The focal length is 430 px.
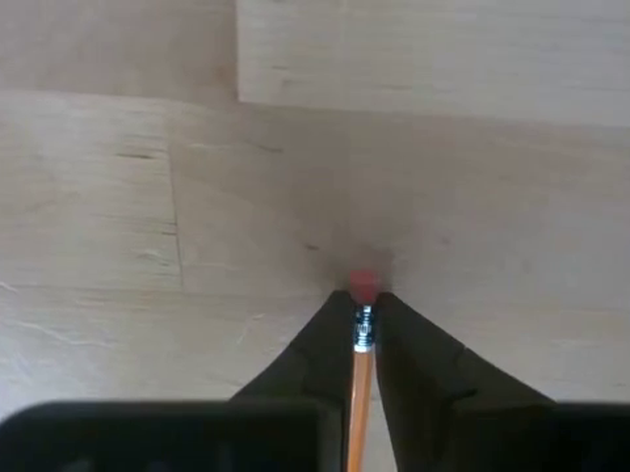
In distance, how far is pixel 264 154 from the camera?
85 millimetres

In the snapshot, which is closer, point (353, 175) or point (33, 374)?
point (353, 175)

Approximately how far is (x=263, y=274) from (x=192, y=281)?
0.017 meters

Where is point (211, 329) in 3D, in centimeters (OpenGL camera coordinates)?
(-2.5, -2.3, -10.4)

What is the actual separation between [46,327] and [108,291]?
2.1 cm

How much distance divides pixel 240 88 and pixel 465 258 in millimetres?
58

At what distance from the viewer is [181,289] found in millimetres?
100

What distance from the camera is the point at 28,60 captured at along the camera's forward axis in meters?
0.081

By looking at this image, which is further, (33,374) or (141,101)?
(33,374)

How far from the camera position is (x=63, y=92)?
0.273 feet

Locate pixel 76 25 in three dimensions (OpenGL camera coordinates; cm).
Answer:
(-4.3, 3.8, -7.8)

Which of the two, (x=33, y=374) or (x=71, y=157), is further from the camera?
(x=33, y=374)

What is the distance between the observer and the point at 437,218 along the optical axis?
88 mm

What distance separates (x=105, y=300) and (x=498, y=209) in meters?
0.092

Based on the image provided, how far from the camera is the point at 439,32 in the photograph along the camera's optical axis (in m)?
0.074

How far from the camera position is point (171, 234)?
94 mm

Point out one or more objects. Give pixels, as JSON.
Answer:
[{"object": "pencil", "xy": [360, 392]}]

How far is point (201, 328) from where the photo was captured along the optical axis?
0.342 feet
